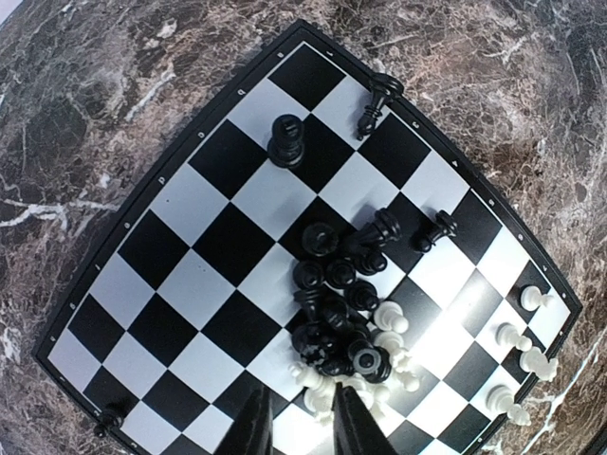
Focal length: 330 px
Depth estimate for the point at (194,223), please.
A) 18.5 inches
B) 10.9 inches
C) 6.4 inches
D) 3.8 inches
C)
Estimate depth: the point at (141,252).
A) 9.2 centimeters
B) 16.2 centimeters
B)
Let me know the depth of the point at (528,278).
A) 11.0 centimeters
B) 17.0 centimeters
B)
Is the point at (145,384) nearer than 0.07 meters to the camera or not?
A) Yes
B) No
B)
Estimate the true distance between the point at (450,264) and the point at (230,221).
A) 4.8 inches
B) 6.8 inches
A)
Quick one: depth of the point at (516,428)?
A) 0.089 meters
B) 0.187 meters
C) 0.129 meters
B)
